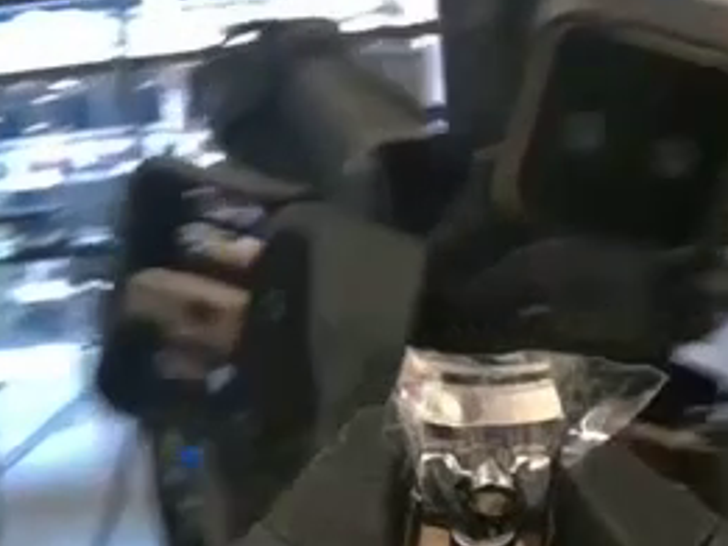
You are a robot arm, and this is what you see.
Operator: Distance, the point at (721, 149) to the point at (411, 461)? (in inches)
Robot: 4.6 inches.
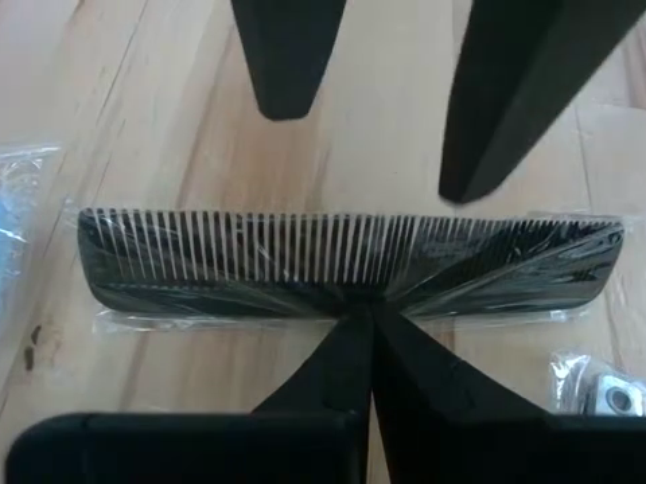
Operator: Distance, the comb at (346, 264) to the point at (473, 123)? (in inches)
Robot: 2.0 inches.
